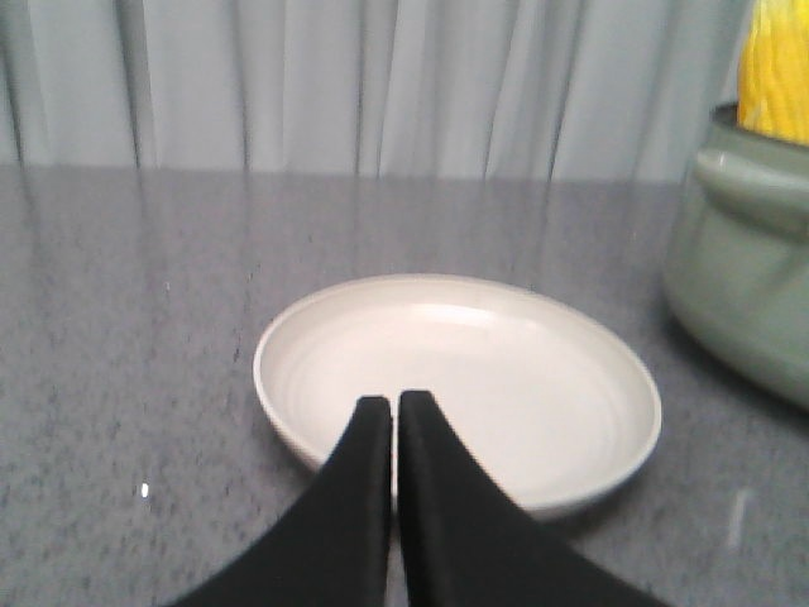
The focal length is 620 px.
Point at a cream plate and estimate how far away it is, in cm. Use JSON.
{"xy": [549, 398], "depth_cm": 32.4}
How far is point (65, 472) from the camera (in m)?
0.269
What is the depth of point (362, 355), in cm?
35.0
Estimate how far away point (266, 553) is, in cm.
6.8
